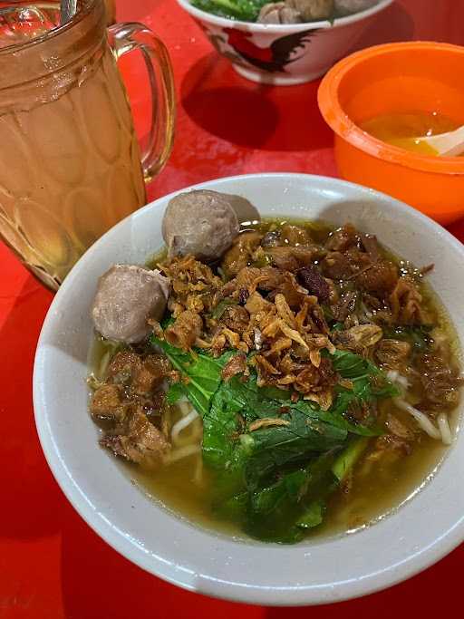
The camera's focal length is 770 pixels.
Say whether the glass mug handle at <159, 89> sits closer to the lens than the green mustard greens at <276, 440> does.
no
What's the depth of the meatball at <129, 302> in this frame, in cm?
The meatball at <129, 302> sits about 32.8 centimetres away.
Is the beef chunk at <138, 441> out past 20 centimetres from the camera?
yes
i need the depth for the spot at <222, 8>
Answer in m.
It's roughly 0.500 metres from the lens.
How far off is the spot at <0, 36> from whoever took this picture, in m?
0.344 metres, roughly.
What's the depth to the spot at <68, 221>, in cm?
That's 36.4 centimetres.
